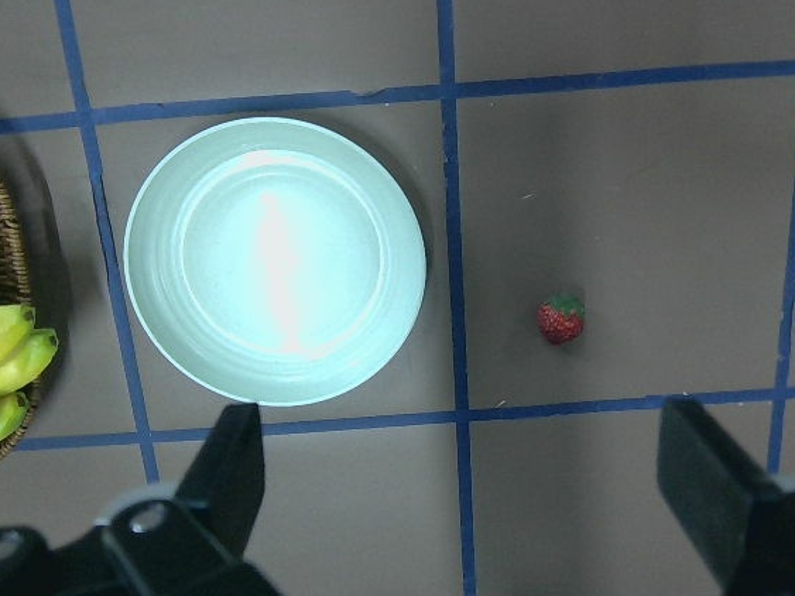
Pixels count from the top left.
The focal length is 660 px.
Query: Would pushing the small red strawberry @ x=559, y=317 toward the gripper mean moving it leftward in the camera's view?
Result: Yes.
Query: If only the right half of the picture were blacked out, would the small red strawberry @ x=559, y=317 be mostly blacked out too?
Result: Yes.
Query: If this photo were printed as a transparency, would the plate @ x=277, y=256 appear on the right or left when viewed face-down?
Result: Right.
